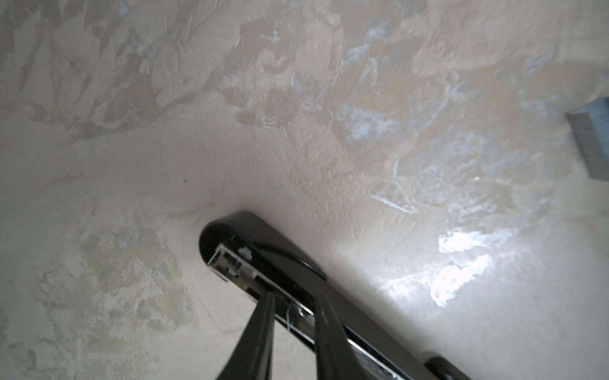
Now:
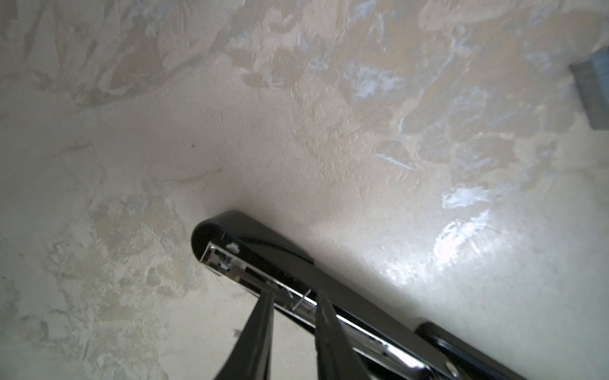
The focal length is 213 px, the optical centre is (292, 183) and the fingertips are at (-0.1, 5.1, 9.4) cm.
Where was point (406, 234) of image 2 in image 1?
[402, 276]
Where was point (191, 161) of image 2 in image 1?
[183, 196]
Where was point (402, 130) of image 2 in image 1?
[397, 173]
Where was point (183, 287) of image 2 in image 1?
[174, 321]
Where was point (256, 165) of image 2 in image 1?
[249, 202]
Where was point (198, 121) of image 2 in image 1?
[191, 157]
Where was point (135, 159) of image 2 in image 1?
[127, 191]
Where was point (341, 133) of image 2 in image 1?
[334, 173]
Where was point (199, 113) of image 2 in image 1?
[192, 149]
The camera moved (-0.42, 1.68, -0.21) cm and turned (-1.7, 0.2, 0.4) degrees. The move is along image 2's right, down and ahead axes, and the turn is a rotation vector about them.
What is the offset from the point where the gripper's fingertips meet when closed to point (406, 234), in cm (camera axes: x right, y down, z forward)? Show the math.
Same point in image 1: (402, 276)
Lens distortion: small
Corrected for the turn = (402, 276) rotated by (1.7, -0.2, -0.4) degrees = (400, 268)
Disparity in y = 268 - 234 = 34 px
Pixels from centre = 268 - 183 = 85 px
Depth = (focal length × move down - pixels from centre × move ahead) / disparity = (213 × 1.68 - 85 × (-0.21)) / 34 = (357.84 - (-17.85)) / 34 = 375.69 / 34 = 11.0 cm
Right of the camera ≈ 5.9 cm
Down from the camera ≈ 2.5 cm
From the fingertips = (right, down, depth) - fingertips = (5.9, 2.5, 11.0) - (-0.1, 5.1, 9.4) = (6.0, -2.6, 1.6) cm
Between the fingers? no
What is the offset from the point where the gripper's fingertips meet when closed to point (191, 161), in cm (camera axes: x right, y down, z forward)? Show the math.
Same point in image 1: (183, 196)
Lens distortion: small
Corrected for the turn = (183, 196) rotated by (1.7, -0.2, -0.4) degrees = (182, 190)
Disparity in y = 190 - 161 = 29 px
Pixels from centre = 190 - 183 = 7 px
Depth = (focal length × move down - pixels from centre × move ahead) / disparity = (213 × 1.68 - 7 × (-0.21)) / 29 = (357.84 - (-1.47)) / 29 = 359.31 / 29 = 12.4 cm
Right of the camera = (x - centre x) × depth / focal length = (191 - 292) × 12.4 / 213 = -5.9 cm
Down from the camera = (y - centre y) × depth / focal length = (161 - 183) × 12.4 / 213 = -1.3 cm
From the fingertips = (right, down, depth) - fingertips = (-5.9, -1.3, 12.4) - (-0.1, 5.1, 9.4) = (-5.8, -6.4, 3.0) cm
Between the fingers? no
